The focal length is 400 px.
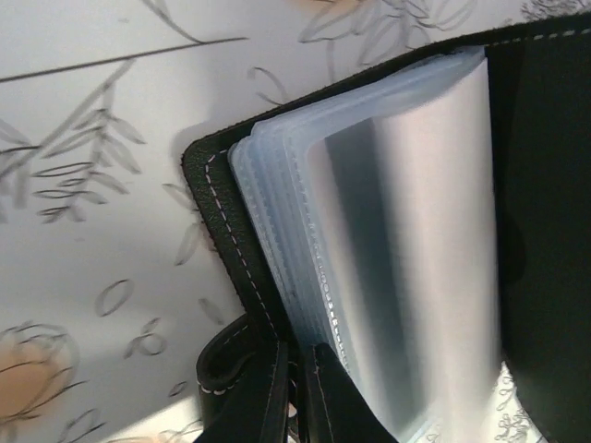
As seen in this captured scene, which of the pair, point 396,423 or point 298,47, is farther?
point 396,423

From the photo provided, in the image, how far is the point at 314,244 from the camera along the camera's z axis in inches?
3.49

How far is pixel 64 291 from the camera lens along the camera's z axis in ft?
0.245

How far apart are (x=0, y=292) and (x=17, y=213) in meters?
0.014

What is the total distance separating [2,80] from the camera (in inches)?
2.52

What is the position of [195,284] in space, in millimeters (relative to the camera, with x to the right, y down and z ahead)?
(-22, 14, 89)

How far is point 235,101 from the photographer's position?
0.085m

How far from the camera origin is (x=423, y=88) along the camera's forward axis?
9.4cm

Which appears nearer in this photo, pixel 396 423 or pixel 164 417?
pixel 164 417

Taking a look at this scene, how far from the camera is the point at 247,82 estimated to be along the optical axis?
8.6 centimetres

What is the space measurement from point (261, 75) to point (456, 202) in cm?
6.3

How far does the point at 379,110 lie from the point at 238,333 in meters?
0.061

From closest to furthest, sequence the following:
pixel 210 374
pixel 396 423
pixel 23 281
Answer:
pixel 23 281 < pixel 210 374 < pixel 396 423

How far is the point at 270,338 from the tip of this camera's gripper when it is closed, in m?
0.009

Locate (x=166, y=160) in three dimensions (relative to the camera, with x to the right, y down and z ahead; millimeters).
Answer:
(-26, -12, 80)

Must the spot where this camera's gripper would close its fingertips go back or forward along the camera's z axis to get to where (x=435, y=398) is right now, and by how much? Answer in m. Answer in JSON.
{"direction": "forward", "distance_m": 0.036}

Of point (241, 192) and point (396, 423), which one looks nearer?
point (241, 192)

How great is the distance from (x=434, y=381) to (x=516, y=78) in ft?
0.304

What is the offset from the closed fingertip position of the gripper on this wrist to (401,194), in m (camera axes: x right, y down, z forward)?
(0.026, -0.041, 0.005)

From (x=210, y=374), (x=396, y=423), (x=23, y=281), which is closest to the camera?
(x=23, y=281)

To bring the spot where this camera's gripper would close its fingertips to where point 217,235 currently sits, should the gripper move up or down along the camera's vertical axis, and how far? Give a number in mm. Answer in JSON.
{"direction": "up", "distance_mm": 31}

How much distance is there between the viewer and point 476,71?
0.099m

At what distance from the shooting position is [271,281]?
9.3 cm

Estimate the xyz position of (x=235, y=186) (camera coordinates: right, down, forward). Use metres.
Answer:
(-0.013, -0.007, 0.086)

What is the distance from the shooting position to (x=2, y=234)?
68 millimetres

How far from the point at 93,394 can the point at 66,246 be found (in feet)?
0.105
